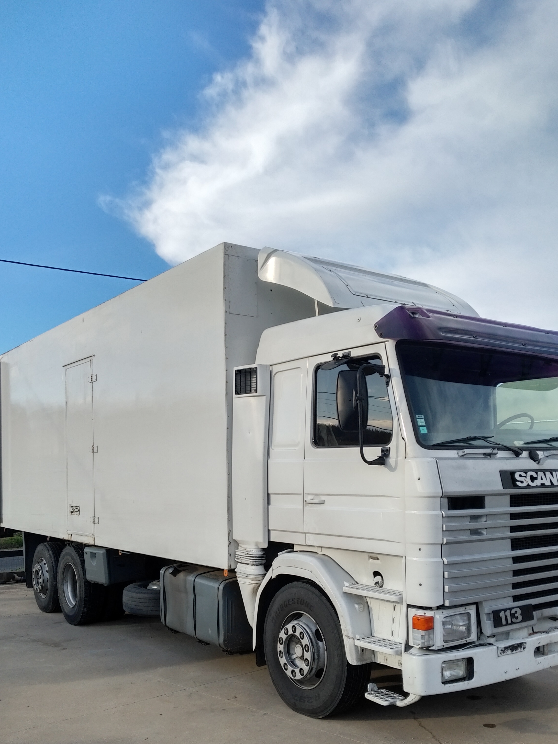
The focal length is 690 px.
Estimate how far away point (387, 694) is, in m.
4.687
